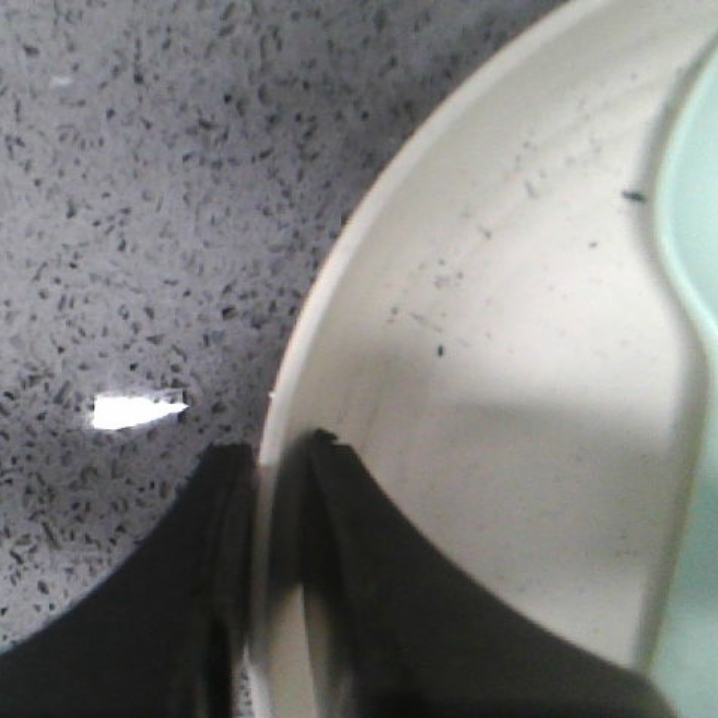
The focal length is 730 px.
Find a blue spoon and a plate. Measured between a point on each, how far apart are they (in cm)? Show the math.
Blue spoon: pixel (703, 661), depth ≈ 13.5 cm
Plate: pixel (494, 340), depth ≈ 13.3 cm
Offset in the image plane ≈ 7.1 cm
Depth offset = 13.5 - 13.3 = 0.2 cm
Distance = sqrt(offset in the image plane^2 + depth offset^2) = sqrt(7.1^2 + 0.2^2) = 7.1 cm
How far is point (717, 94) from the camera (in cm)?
12.3
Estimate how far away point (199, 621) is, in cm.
7.2
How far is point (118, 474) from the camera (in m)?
0.14
